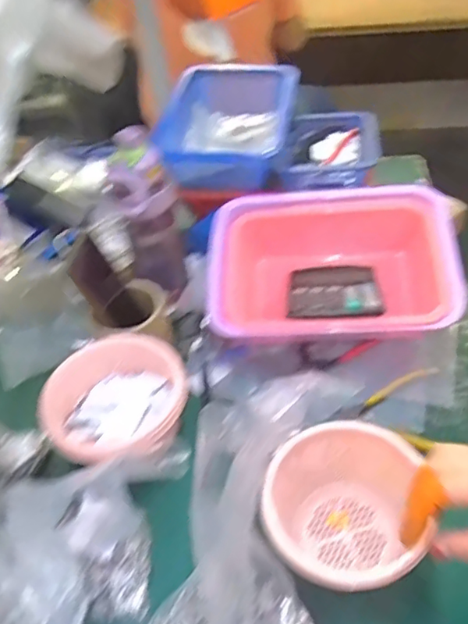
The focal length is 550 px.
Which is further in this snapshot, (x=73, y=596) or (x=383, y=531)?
(x=383, y=531)

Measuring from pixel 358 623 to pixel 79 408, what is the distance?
14.77 inches

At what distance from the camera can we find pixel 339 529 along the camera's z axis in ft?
1.83

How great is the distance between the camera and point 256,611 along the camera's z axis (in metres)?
0.48

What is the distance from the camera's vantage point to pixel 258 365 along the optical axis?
734mm

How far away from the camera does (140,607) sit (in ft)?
1.68

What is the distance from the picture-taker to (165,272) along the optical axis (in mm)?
811

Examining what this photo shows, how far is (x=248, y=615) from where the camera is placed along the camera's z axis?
476mm

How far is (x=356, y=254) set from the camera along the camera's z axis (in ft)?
2.56

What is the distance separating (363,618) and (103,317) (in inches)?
17.56

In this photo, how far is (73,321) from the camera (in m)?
0.78

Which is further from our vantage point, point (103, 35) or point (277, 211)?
point (277, 211)

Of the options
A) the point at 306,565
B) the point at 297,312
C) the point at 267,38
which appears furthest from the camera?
the point at 267,38

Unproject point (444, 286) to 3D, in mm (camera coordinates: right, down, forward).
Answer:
(254, -31, 658)

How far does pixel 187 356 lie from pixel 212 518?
0.26 meters

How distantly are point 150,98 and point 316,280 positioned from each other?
499mm

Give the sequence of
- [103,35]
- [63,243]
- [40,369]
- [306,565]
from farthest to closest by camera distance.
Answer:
1. [63,243]
2. [40,369]
3. [306,565]
4. [103,35]

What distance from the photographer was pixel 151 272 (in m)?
0.81

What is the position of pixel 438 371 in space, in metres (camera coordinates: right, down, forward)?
(0.257, 0.074, 0.684)

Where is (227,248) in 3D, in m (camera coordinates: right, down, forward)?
(-0.008, -0.082, 0.717)

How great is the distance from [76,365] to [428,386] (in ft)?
1.38

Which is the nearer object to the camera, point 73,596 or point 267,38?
point 73,596

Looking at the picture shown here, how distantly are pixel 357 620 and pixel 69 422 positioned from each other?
0.37 m
